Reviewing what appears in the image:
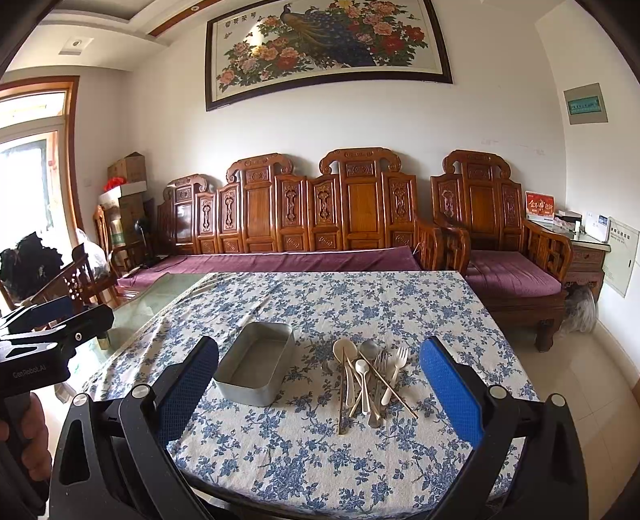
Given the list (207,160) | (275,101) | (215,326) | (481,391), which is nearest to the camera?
(481,391)

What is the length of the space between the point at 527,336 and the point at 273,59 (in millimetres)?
2368

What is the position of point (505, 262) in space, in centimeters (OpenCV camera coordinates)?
(104.1, 0.0, 111.5)

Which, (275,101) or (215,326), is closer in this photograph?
(215,326)

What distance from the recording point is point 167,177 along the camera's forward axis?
71.98 inches

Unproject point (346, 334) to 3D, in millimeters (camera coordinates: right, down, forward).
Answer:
(65, 183, 595)

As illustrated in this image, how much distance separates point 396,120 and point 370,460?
1.696 meters

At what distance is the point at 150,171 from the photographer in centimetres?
184.2

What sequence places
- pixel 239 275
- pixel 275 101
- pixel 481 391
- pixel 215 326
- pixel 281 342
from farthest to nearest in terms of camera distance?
pixel 275 101, pixel 239 275, pixel 215 326, pixel 281 342, pixel 481 391

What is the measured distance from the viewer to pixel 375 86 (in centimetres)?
132.9

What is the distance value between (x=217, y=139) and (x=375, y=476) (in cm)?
206.9

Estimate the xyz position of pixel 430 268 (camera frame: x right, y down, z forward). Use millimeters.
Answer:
(510, 35, 1073)

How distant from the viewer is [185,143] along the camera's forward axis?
170.1 centimetres

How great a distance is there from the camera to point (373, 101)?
4.498ft

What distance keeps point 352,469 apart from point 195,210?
6.508 feet

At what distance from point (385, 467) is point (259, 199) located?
166.5cm

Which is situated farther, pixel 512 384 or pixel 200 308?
pixel 200 308

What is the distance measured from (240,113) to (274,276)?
53.52 inches

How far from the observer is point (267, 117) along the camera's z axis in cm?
153.7

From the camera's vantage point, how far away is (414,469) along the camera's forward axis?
9.70 inches

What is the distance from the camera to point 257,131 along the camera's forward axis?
62.31 inches

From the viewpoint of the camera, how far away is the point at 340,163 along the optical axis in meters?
1.511

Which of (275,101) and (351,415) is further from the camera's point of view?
(275,101)
